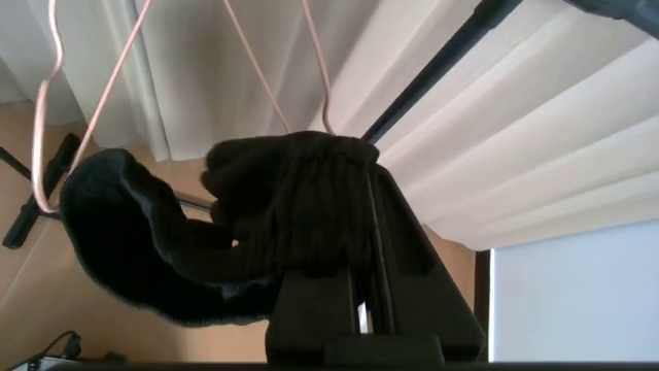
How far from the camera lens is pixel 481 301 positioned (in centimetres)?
147.3

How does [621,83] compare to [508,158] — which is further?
[508,158]

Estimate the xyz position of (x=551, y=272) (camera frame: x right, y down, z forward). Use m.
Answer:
(0.809, 0.319, 1.211)

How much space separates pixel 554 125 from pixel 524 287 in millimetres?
842

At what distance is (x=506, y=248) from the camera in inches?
56.80

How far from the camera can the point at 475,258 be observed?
62.52 inches

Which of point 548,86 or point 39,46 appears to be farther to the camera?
point 39,46

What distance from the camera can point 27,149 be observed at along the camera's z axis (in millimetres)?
1117

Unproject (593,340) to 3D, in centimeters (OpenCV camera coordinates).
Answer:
(80.4, 47.4, 101.1)

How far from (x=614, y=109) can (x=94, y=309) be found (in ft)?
4.709

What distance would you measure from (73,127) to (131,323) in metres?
0.714

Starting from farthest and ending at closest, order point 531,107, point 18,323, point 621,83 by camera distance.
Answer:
point 18,323, point 531,107, point 621,83

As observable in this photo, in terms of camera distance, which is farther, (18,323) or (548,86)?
(18,323)

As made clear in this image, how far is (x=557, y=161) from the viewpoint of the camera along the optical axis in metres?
0.815

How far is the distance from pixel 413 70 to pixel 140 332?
110.7 centimetres

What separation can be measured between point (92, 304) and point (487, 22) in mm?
1267

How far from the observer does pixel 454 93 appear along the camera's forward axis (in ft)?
2.194

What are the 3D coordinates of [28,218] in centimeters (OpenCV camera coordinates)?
(-94.0, 10.7, 103.7)

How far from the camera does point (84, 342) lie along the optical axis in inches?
39.33

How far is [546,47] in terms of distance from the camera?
559 millimetres

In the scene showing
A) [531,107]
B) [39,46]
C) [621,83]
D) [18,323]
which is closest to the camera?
[621,83]

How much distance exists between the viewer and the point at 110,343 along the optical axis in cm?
102.0

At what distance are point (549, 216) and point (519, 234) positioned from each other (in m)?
0.208
